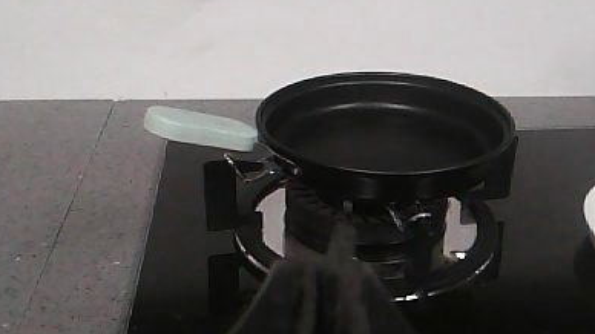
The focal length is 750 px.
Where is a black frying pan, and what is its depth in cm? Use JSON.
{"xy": [391, 138], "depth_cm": 53.1}
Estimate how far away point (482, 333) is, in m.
0.423
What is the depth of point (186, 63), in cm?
74.2
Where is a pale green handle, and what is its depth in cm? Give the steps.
Position in the image: (180, 124)
Endpoints: (144, 119), (256, 138)
Size in pixels = sqrt((256 - 144)^2 + (138 - 119)^2) = 114 px
True size: about 6.2 cm
Depth = focal length * true size / size in pixels = 750 * 6.2 / 114 = 40.8 cm
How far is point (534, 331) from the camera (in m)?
0.426
